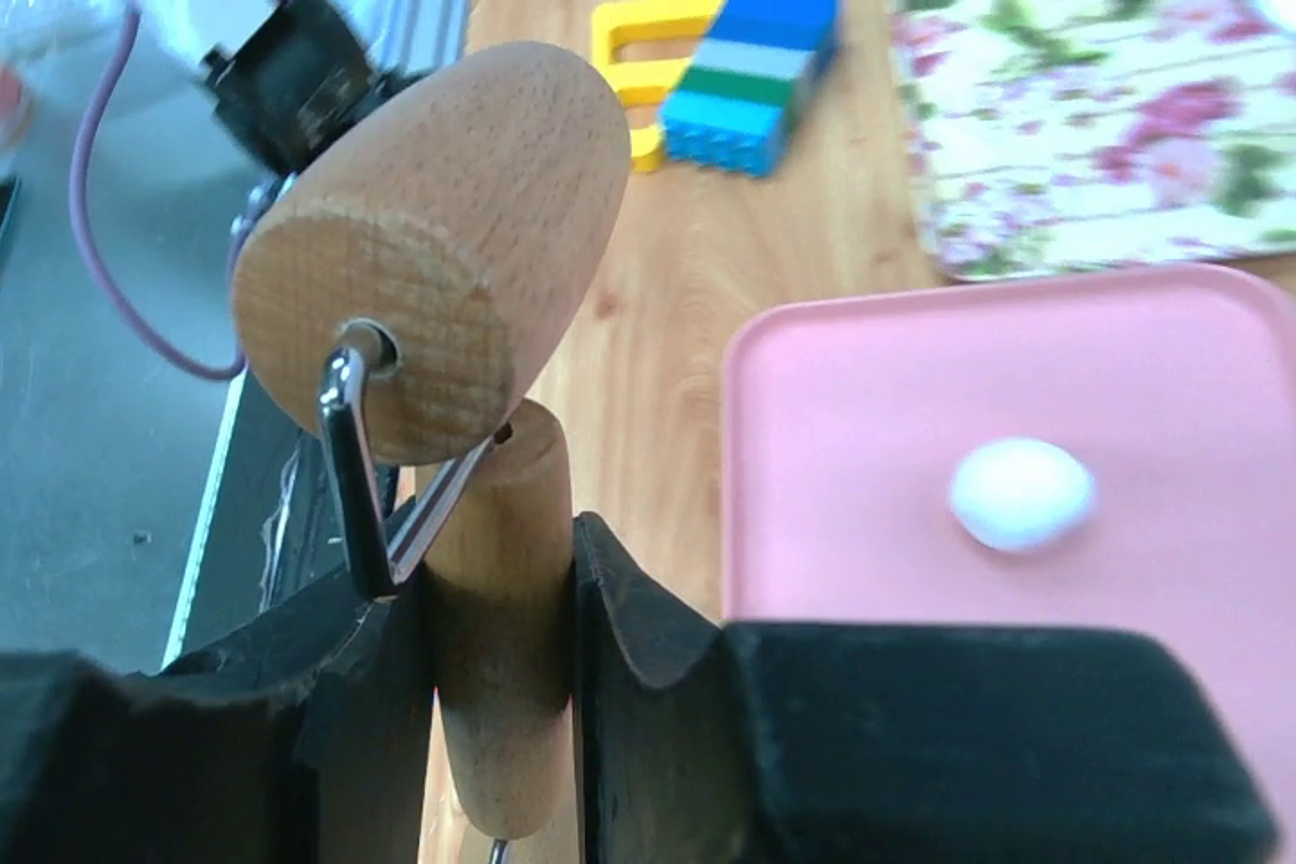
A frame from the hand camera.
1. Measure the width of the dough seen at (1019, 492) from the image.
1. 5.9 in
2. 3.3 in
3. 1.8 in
3
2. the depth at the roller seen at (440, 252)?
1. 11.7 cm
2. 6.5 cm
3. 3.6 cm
2
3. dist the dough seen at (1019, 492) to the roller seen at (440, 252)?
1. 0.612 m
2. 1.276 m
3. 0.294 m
3
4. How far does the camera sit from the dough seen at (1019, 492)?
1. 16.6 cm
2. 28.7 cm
2
